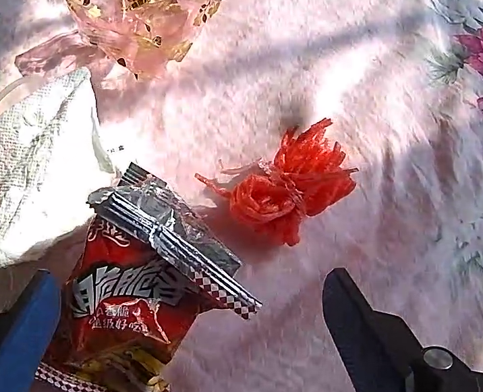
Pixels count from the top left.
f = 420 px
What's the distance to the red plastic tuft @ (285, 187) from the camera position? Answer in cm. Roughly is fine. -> 19 centimeters
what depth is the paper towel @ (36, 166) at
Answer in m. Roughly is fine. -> 0.19 meters
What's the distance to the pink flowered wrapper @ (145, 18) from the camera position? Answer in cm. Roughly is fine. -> 23 centimeters
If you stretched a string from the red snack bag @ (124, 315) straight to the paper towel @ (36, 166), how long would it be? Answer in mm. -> 93 millimeters
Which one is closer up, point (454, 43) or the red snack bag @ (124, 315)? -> The red snack bag @ (124, 315)
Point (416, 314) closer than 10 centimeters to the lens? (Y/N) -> N
